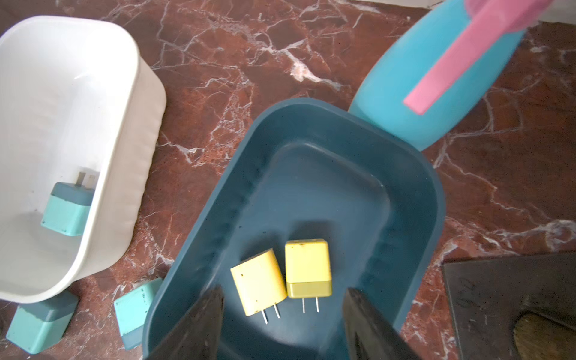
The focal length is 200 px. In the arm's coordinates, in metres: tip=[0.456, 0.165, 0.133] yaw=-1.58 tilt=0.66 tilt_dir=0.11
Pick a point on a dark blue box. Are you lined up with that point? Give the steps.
Dark blue box: at (310, 193)
Spot straight below the gripper: (291, 260)
Gap right in the image ≈ 0.019 m
Gap up in the image ≈ 0.061 m
Image right, in the arm's axes = (cos(yaw), sin(yaw)) = (cos(-1.58), sin(-1.58)) = (-0.009, -1.000)
Image up, in the arm's axes = (-sin(yaw), cos(yaw)) = (1.000, -0.009)
Move = gap right * image right + gap up * image up = 0.019 * (-0.009, -1.000) + 0.061 * (1.000, -0.009) = (0.061, -0.020) m
Goal = tip + move = (0.456, 0.165) + (0.061, -0.020) = (0.517, 0.145) m
Length of the move = sqrt(0.061^2 + (-0.020)^2) = 0.064 m
Lined up (within 0.02 m)? 0.064 >= 0.02, so no
